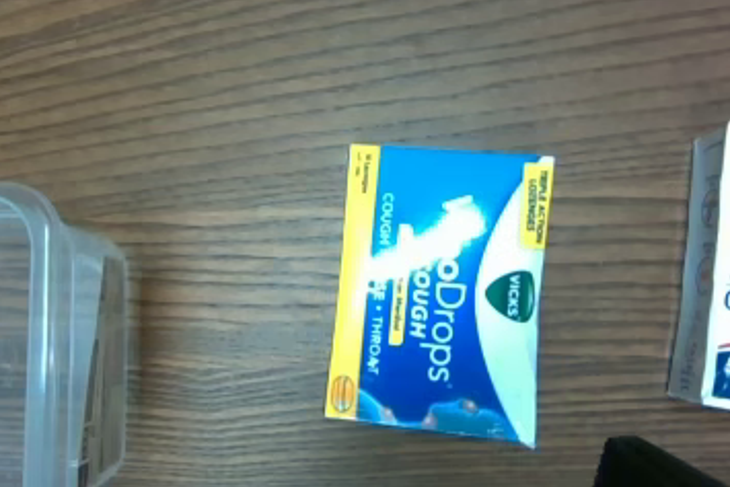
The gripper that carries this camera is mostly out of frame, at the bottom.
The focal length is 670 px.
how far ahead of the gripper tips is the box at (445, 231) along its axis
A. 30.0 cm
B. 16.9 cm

B.

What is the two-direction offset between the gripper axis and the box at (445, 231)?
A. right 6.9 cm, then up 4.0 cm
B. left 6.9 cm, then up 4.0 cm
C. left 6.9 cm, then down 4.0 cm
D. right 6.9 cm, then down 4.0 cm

D.

